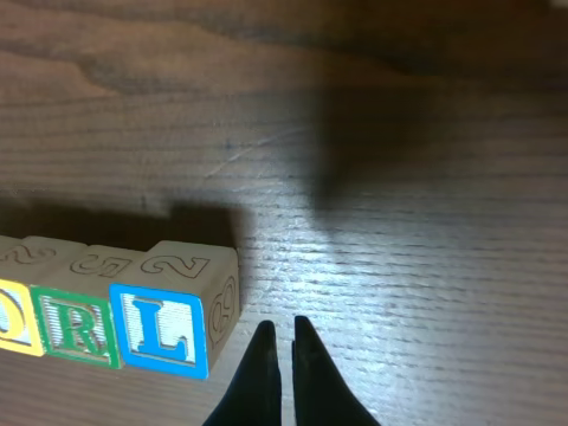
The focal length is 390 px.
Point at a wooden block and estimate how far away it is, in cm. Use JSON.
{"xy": [175, 290], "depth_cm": 10.8}
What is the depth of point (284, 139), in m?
0.12
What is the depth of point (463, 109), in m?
0.10
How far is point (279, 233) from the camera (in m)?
0.13
